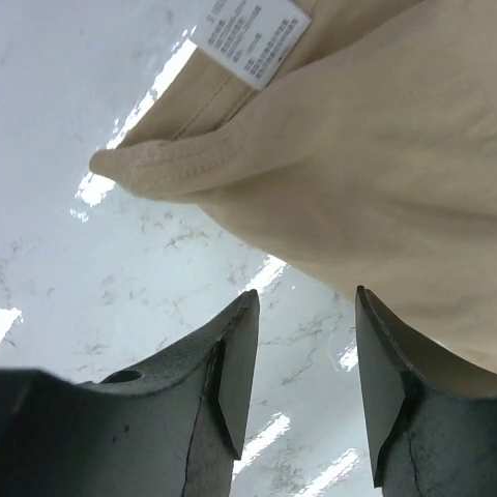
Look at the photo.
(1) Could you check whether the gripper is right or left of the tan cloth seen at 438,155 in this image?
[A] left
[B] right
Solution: A
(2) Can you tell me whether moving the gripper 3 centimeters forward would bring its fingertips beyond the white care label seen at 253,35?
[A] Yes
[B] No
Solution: B
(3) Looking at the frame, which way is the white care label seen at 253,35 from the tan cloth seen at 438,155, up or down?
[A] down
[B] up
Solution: B
